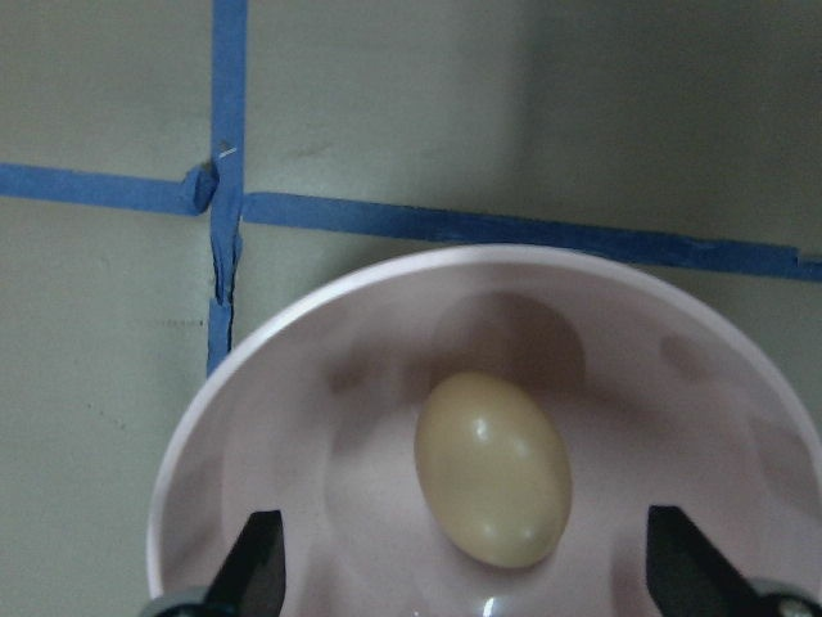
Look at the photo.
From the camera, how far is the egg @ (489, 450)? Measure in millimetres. 160 millimetres
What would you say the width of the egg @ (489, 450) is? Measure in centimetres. 4.2 centimetres
